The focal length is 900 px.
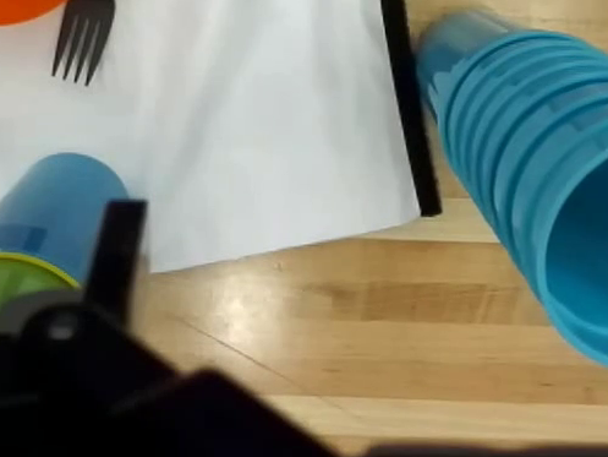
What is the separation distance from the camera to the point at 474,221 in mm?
518

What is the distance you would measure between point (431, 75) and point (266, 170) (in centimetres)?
10.7

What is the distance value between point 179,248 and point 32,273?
16.3cm

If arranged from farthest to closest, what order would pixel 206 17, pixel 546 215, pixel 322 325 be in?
pixel 322 325
pixel 206 17
pixel 546 215

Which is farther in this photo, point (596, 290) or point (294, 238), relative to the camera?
point (294, 238)

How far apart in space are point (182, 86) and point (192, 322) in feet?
0.477

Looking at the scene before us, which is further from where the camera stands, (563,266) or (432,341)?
(432,341)

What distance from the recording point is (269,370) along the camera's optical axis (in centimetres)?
55.0

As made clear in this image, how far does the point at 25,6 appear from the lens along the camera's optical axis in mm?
424

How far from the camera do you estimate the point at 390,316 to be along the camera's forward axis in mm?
540

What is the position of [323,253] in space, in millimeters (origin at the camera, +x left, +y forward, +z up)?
(-11, 520, -14)

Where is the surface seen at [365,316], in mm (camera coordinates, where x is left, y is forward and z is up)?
(-35, 539, -51)

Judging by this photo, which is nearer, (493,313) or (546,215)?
(546,215)

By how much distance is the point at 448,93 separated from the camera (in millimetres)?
381

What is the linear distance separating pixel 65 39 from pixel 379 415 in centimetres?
29.4

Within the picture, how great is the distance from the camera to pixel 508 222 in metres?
0.290

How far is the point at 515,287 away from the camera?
536 mm

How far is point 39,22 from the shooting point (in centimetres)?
45.3

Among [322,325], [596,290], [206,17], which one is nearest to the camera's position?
[596,290]

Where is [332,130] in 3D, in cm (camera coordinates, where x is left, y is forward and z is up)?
(-1.5, 48.4, 5.3)

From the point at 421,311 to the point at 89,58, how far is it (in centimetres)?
24.1

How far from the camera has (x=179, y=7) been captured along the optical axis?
0.453 m

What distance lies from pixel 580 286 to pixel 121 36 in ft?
0.891
